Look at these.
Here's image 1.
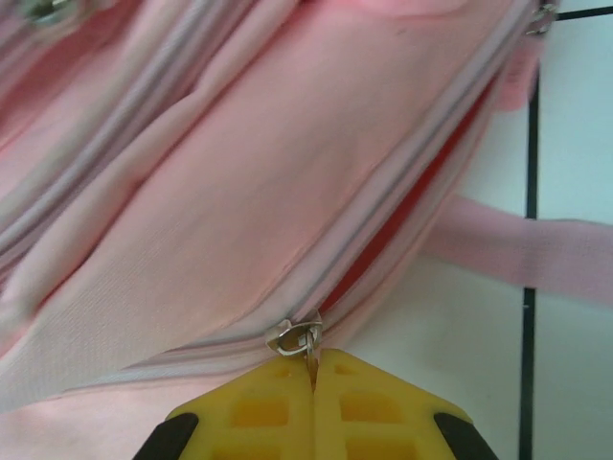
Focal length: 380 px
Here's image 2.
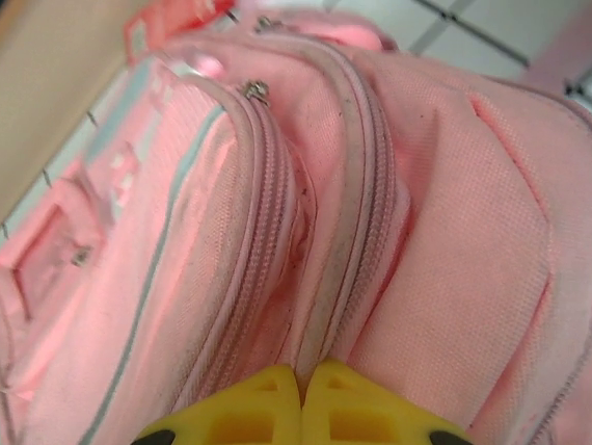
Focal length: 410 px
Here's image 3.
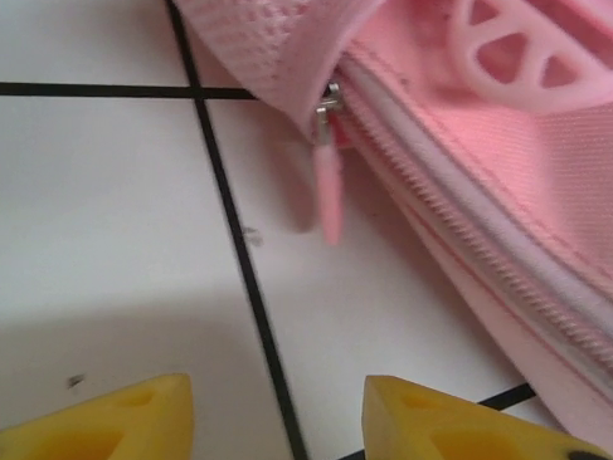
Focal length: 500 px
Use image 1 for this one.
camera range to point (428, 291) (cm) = 14.2
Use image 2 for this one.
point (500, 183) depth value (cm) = 10.2
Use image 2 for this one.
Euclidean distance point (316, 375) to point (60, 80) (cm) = 54.9
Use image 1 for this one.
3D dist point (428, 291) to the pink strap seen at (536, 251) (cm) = 4.0
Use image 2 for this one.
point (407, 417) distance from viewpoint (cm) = 6.7
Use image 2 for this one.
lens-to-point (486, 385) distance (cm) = 9.6
